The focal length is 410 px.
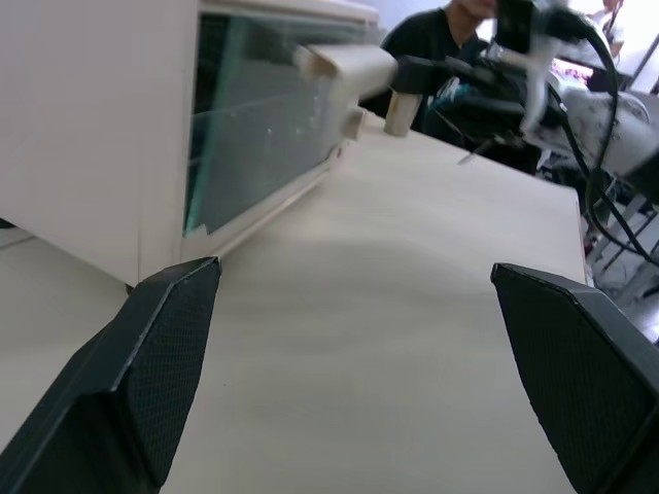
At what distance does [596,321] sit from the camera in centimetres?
6.7

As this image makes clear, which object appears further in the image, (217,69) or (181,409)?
(217,69)

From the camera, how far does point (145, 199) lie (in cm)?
20.5

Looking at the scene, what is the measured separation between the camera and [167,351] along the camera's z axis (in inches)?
2.71

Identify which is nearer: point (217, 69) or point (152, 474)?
point (152, 474)

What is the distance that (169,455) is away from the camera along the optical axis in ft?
0.231

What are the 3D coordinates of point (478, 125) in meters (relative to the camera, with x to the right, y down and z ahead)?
(0.119, -0.098, 0.322)

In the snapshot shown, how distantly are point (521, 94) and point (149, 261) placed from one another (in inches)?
11.56

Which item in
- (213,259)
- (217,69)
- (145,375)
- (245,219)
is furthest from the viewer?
(245,219)

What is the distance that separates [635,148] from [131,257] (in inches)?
14.69

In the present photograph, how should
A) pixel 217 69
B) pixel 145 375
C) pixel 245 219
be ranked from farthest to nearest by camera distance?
pixel 245 219 → pixel 217 69 → pixel 145 375

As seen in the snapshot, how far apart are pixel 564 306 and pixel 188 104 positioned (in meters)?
0.165

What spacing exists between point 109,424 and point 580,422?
7.5cm

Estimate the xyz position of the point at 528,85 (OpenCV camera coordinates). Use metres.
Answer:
(0.154, -0.126, 0.311)

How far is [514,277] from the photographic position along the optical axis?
0.303 feet

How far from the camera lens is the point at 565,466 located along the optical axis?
71 millimetres

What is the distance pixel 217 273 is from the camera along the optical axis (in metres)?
0.100

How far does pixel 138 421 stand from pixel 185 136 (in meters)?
0.149

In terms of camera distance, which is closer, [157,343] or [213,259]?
[157,343]

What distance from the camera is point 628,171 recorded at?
32.4 centimetres

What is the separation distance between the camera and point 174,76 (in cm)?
17.2

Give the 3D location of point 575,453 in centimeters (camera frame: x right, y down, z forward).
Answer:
(4.2, 3.5, 6.9)

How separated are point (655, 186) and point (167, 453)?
15.57 inches
